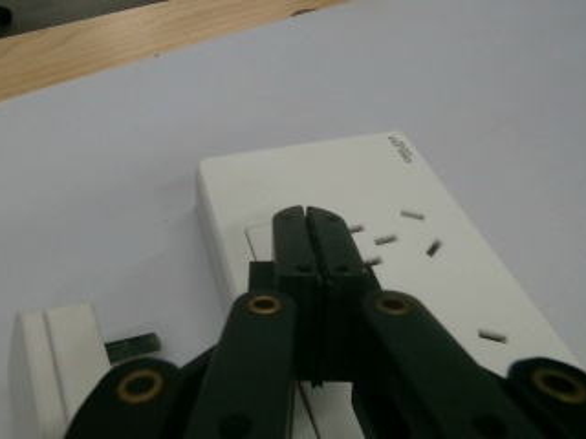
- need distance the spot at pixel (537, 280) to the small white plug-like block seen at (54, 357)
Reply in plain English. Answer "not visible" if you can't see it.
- Approximately 0.166 m.
